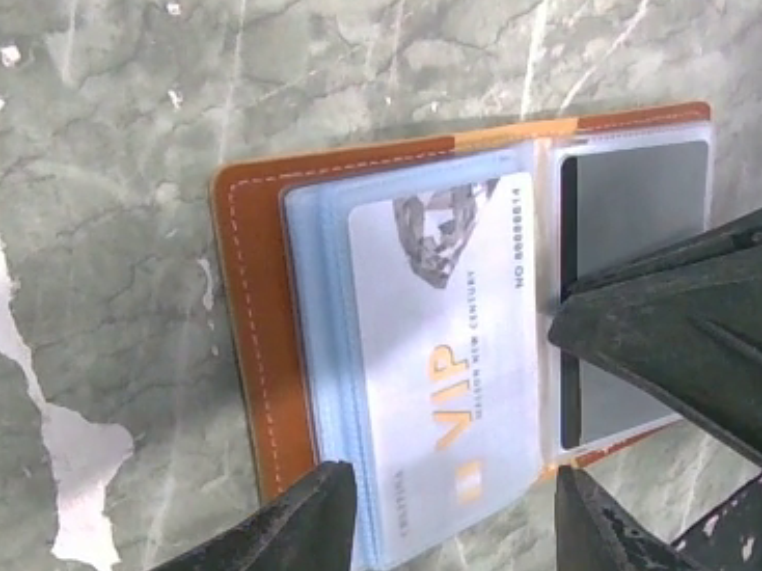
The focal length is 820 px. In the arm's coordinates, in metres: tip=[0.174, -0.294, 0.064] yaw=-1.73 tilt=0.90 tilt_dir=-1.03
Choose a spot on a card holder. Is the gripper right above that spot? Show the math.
Card holder: pixel (283, 208)
Going straight down, the gripper lands at: (353, 421)
Offset right in the picture ~ -0.011 m
Offset up in the picture ~ 0.047 m
Picture right, in the arm's axes = (cos(yaw), sin(yaw)) = (cos(-1.73), sin(-1.73)) = (-0.159, -0.987)
Picture up, in the arm's axes = (-sin(yaw), cos(yaw)) = (0.987, -0.159)
Move = offset right * picture right + offset up * picture up = -0.011 * (-0.159, -0.987) + 0.047 * (0.987, -0.159) = (0.048, 0.003) m
Goal = tip + move = (0.174, -0.294) + (0.048, 0.003) = (0.222, -0.291) m
Distance to move = sqrt(0.048**2 + 0.003**2) = 0.048 m
Lined up (within 0.02 m)? 0.048 >= 0.02, so no
